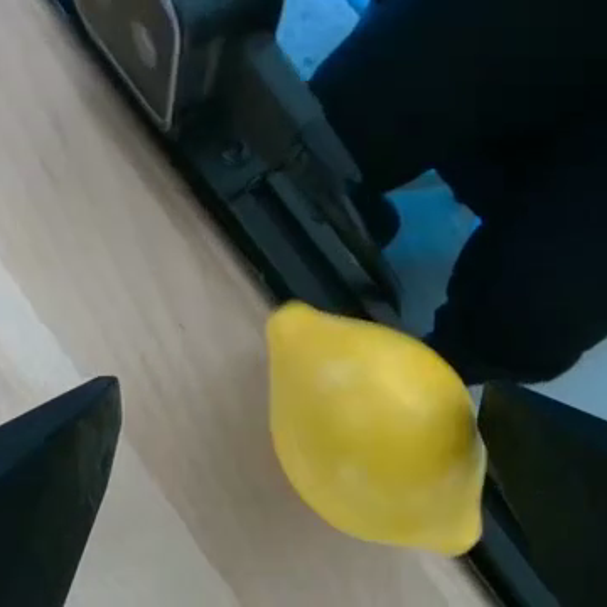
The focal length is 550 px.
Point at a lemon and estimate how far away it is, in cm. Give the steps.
Position in the image: (378, 420)
Edges: (376, 324), (376, 542)
Apparent size = 542 - 324 = 218 px
Real size ≈ 4.5 cm
Distance from the camera = focal length * real size / apparent size = 550 * 4.5 / 218 = 11.4 cm
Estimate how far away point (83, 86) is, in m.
0.16
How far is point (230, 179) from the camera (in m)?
0.14
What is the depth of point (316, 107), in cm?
11.2
